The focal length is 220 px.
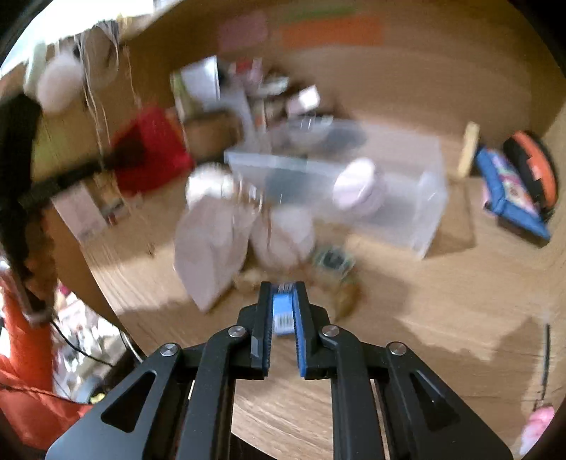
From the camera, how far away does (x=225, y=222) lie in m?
0.194

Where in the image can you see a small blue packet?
[283,313]

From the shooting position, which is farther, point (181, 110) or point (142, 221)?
point (181, 110)

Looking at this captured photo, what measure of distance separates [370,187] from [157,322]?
24.6 centimetres

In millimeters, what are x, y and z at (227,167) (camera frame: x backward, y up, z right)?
(-416, 136, -105)

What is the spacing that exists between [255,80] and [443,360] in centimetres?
49.0

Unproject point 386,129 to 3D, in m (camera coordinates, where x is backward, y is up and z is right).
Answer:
(-0.266, 0.155, 0.157)

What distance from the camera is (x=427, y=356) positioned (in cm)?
12.5

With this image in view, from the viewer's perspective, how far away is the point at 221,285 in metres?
0.195

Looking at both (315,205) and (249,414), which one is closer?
(249,414)

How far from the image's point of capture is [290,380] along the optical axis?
0.450 ft

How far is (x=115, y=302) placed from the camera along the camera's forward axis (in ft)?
0.684

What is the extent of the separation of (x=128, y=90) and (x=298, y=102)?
0.372 meters

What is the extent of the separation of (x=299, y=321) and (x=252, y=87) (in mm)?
414

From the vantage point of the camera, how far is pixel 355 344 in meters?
0.067

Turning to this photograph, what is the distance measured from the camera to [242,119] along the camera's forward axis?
1.255ft

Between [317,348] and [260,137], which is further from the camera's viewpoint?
[260,137]

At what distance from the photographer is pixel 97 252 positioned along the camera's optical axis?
29.1 centimetres
